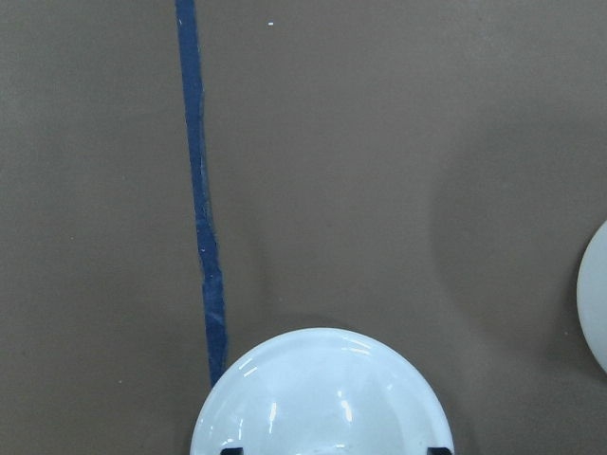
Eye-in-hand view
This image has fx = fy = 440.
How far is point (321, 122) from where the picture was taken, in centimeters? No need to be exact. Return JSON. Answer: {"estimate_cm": 21}
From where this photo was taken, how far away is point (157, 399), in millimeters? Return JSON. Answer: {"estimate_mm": 195}
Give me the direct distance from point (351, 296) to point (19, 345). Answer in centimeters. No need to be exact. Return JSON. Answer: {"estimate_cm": 15}
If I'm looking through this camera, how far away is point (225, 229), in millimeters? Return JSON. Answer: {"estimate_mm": 203}
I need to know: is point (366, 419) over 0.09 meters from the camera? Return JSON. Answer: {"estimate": true}
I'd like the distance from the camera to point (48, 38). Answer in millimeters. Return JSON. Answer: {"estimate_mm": 213}
